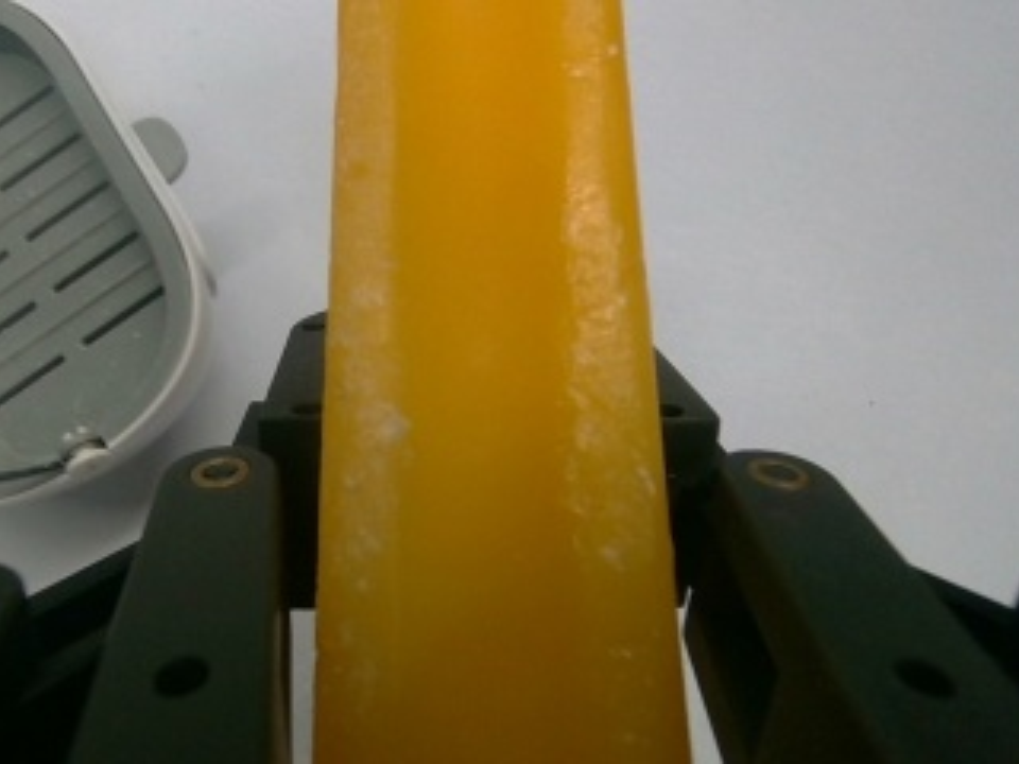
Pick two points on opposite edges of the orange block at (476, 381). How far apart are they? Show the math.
Actual size ≈ 3.6 cm
Edge pixels: (326, 381), (654, 381)
Size in pixels = 654 − 326 = 328 px
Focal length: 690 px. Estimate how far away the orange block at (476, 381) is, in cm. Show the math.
Depth = focal length × actual size / size in pixels = 690 × 3.6 / 328 = 7.6 cm
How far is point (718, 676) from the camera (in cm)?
7.5
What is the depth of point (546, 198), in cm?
7.9
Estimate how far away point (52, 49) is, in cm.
17.2
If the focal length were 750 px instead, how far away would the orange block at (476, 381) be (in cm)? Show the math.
Depth = focal length × actual size / size in pixels = 750 × 3.6 / 328 = 8.2 cm
